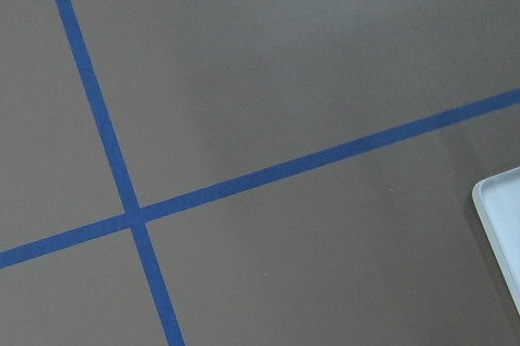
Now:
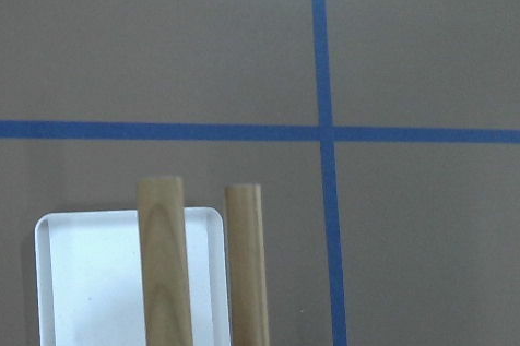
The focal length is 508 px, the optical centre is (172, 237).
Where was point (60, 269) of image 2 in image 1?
[498, 220]
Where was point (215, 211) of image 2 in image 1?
out of view
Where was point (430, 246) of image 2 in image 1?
out of view
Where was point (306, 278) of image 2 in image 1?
out of view
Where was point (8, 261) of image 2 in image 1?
[457, 225]
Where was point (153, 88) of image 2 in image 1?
[511, 62]
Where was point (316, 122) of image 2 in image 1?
out of view
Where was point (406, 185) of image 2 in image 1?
out of view
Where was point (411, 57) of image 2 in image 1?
out of view
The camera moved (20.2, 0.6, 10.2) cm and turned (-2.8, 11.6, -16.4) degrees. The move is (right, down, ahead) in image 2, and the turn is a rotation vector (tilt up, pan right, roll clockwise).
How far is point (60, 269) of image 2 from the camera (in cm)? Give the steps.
Same point in image 1: (498, 220)
Lens distortion: small
With the camera's turn undone = (498, 220) rotated by (2.8, -11.6, 16.4) degrees = (365, 268)
Shift in x = 365 - 60 = 305 px
Pixels from centre = 365 - 172 = 193 px
Depth = (focal length * move right - pixels from centre * move ahead) / shift = (508 * 20.2 - 193 * 10.2) / 305 = (10261.6 - 1968.6) / 305 = 8293 / 305 = 27.2 cm
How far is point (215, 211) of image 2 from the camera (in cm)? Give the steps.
Same point in image 1: out of view, so can't triangulate
Estimated depth ≈ 29.9 cm
